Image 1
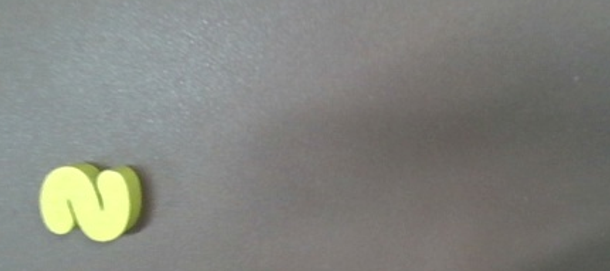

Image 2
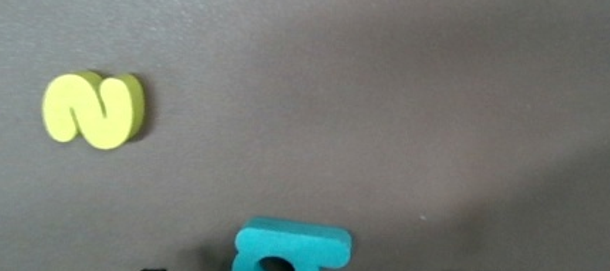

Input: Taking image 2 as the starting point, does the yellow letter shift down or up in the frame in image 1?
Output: Down.
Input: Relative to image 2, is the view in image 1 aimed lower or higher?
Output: Higher.
